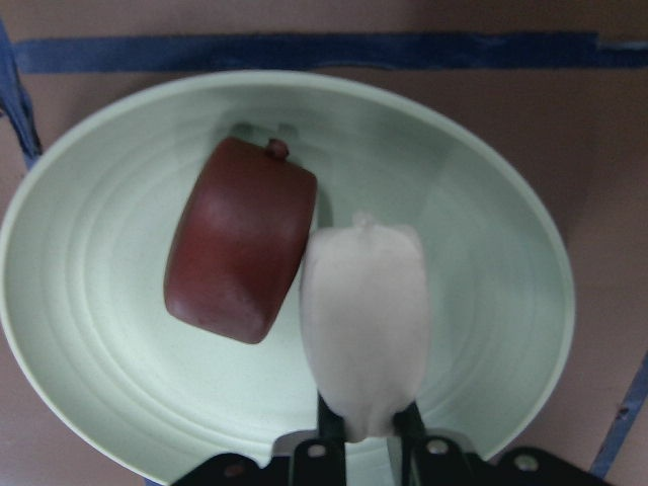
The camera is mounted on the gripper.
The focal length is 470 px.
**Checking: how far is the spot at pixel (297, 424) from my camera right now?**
~22.2 cm

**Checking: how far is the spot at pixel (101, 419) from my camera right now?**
~19.7 cm

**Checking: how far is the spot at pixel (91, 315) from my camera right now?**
~18.3 cm

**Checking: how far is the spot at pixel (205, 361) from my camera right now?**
~20.3 cm

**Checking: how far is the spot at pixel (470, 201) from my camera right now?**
~15.1 cm

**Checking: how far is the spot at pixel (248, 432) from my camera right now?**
~22.2 cm

